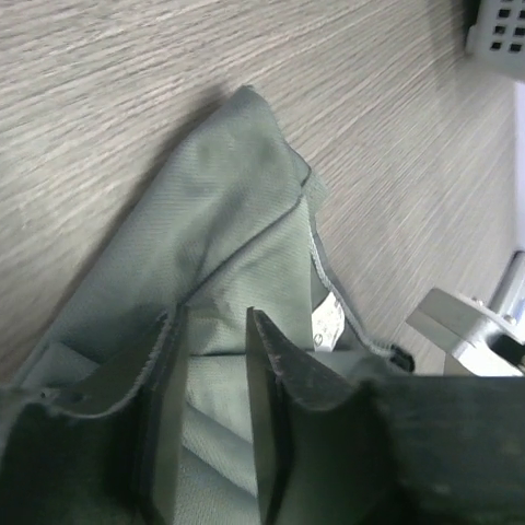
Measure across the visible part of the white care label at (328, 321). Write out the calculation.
Actual size: about 3.0 cm
Edges: (328, 295), (328, 350)
Size in the image = 350 - 295 = 55 px
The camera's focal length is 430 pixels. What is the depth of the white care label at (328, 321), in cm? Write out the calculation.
Distance from the camera = focal length * actual size / size in the image = 430 * 3.0 / 55 = 23.5 cm
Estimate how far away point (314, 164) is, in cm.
21.1
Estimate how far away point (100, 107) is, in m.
0.130
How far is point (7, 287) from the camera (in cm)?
11.7
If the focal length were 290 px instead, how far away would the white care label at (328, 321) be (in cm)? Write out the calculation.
Distance from the camera = focal length * actual size / size in the image = 290 * 3.0 / 55 = 15.8 cm
